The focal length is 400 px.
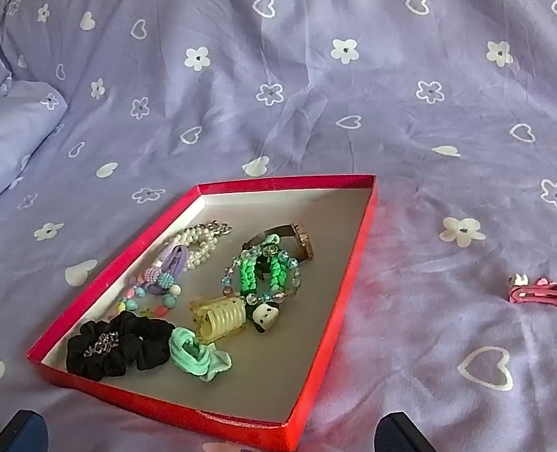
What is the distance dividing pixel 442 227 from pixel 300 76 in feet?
1.187

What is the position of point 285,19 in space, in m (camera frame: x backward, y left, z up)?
(-0.570, -0.023, 0.327)

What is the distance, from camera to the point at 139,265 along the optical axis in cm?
36.0

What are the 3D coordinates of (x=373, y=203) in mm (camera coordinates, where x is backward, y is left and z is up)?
(-350, -85, 22)

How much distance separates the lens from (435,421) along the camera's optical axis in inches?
6.98

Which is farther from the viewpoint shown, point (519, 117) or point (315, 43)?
point (315, 43)

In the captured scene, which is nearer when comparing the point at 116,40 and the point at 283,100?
the point at 283,100

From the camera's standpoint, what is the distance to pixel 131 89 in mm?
671

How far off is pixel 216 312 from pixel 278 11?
514 millimetres

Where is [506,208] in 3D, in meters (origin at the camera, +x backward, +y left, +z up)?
(-0.339, -0.220, 0.026)

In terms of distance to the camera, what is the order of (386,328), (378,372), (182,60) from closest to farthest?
1. (378,372)
2. (386,328)
3. (182,60)

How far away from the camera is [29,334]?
290mm

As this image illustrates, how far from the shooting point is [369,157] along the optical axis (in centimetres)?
45.9

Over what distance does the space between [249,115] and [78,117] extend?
0.384m

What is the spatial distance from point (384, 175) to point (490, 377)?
266 millimetres

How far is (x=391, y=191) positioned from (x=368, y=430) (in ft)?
0.885

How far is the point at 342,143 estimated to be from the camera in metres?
0.499

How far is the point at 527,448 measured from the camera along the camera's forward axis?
15.0 cm

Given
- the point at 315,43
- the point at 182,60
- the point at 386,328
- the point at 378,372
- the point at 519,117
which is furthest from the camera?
the point at 182,60

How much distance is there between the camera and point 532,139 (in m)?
0.445

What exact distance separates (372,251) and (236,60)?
1.418 ft

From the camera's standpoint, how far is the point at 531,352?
20.8 cm

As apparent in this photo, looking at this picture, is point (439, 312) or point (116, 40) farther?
point (116, 40)
